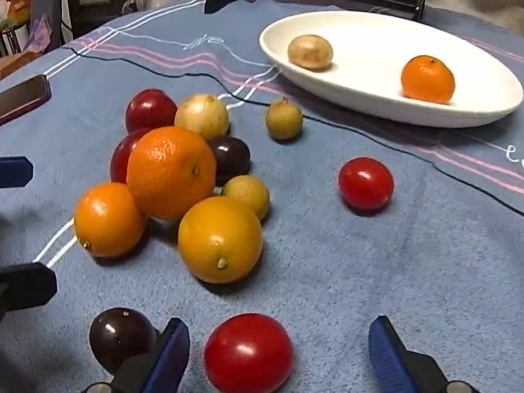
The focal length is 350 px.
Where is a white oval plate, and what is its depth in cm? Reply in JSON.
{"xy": [370, 45], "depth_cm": 33.9}
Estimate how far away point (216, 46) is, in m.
0.320
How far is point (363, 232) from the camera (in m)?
0.174
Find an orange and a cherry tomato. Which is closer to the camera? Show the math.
Orange: pixel (172, 167), depth ≈ 14.0 cm
Cherry tomato: pixel (249, 354), depth ≈ 10.9 cm
Compare the depths: 10.9 < 14.0
Answer: cherry tomato
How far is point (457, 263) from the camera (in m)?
0.158
